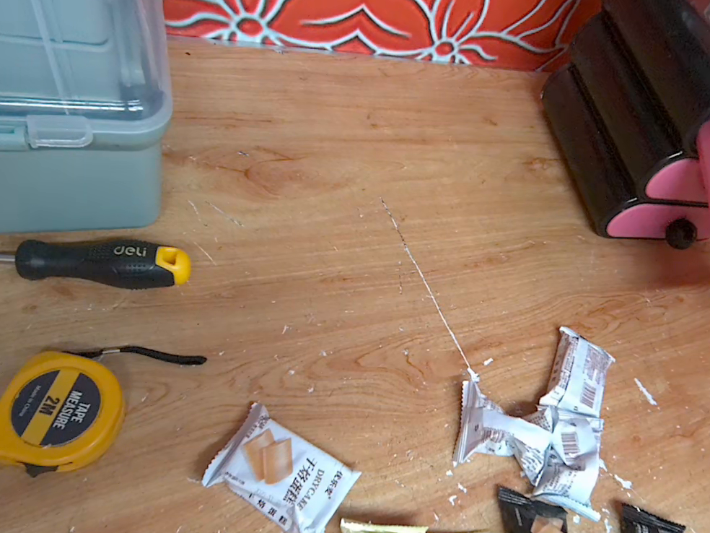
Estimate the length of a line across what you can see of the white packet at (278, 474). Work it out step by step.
Actual size ≈ 7.6 cm
Edge pixels: (228, 442), (335, 512)
Apparent size = √((335 − 228)² + (512 − 442)²) = 128 px
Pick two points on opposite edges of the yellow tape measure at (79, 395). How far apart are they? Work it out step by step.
Actual size ≈ 6.3 cm
Edge pixels: (41, 353), (116, 435)
Apparent size = √((116 − 41)² + (435 − 353)²) = 111 px
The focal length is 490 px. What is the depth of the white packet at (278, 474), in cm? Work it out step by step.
Distance from the camera = focal length × actual size / apparent size = 490 × 7.6 / 128 = 29.1 cm
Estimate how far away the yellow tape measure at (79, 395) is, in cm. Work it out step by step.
Distance from the camera = focal length × actual size / apparent size = 490 × 6.3 / 111 = 27.8 cm
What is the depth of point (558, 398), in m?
0.39
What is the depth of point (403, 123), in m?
0.51
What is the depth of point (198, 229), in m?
0.37
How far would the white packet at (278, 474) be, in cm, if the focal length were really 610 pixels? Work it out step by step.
Distance from the camera = focal length × actual size / apparent size = 610 × 7.6 / 128 = 36.2 cm
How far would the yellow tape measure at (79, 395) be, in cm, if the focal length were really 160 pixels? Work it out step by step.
Distance from the camera = focal length × actual size / apparent size = 160 × 6.3 / 111 = 9.1 cm
